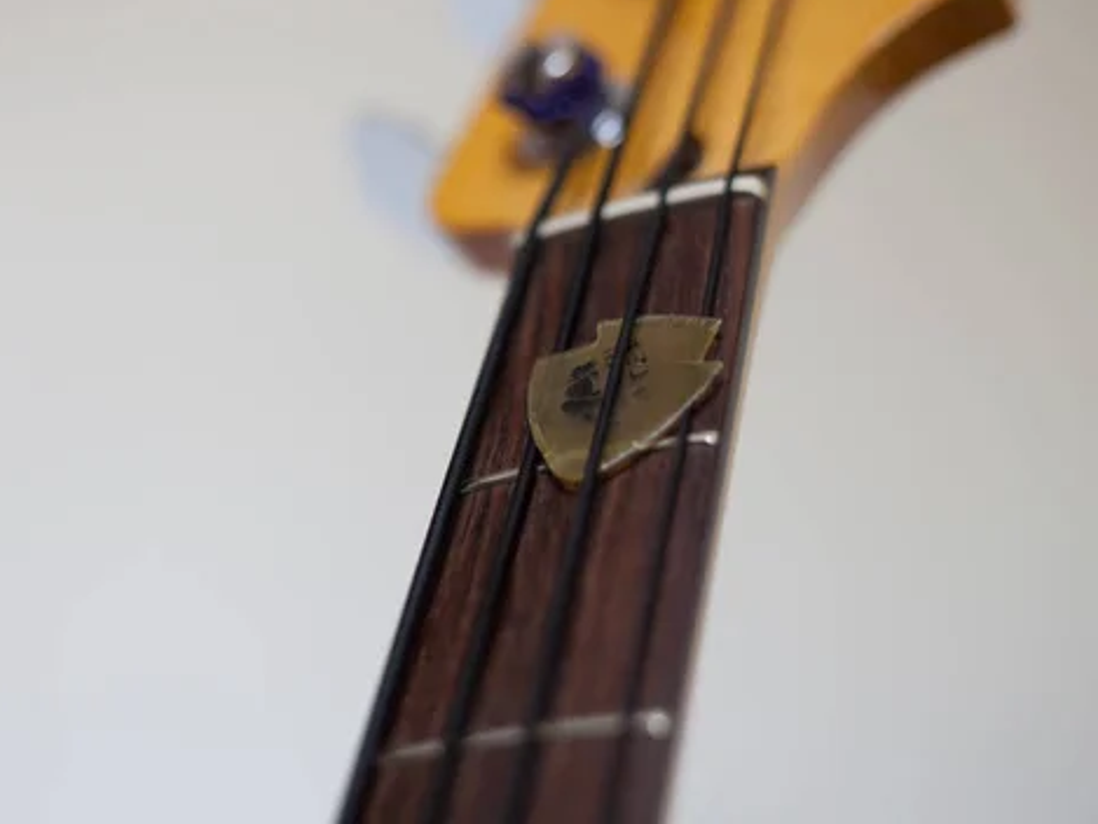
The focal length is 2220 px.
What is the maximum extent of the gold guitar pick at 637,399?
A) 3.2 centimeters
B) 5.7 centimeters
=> A)
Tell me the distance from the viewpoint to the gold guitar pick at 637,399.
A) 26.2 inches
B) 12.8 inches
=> B)
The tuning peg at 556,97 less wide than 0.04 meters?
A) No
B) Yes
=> B)
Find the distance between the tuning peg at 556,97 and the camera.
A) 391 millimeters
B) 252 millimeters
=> A)
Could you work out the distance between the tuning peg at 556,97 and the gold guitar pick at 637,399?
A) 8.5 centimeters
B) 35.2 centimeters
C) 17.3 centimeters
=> A)
